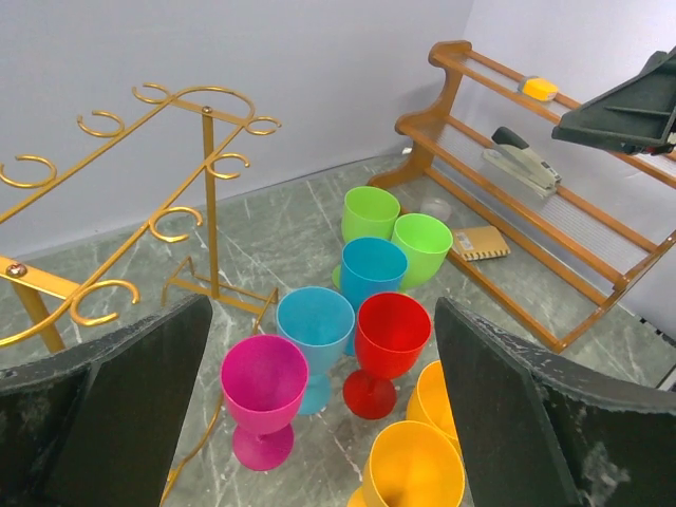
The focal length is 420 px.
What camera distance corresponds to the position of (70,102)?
571mm

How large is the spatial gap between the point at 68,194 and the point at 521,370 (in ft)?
2.451

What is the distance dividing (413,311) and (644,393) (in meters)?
0.424

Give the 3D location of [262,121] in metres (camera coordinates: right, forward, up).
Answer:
(-0.140, 0.777, 0.253)

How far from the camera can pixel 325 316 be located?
49.8cm

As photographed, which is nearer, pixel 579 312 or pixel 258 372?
pixel 258 372

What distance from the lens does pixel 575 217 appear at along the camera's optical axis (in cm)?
71.7

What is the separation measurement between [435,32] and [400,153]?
293mm

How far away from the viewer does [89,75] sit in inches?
22.13

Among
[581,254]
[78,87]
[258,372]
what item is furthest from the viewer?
[581,254]

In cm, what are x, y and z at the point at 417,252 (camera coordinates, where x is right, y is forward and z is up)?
(10.7, 54.8, 0.4)

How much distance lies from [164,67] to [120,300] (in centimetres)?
35.6

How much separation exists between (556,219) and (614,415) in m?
0.776

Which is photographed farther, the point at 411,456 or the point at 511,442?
the point at 411,456

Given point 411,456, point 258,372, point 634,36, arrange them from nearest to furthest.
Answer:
point 411,456
point 258,372
point 634,36

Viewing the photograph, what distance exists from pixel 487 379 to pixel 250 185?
0.815 m

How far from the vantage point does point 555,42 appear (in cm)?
76.2

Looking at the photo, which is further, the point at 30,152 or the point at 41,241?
the point at 41,241

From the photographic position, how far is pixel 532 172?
72.0cm

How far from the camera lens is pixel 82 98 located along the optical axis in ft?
1.891

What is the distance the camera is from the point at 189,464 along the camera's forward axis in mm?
474

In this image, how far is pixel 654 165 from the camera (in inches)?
22.81

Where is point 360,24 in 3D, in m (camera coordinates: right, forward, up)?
(0.044, 0.757, 0.427)
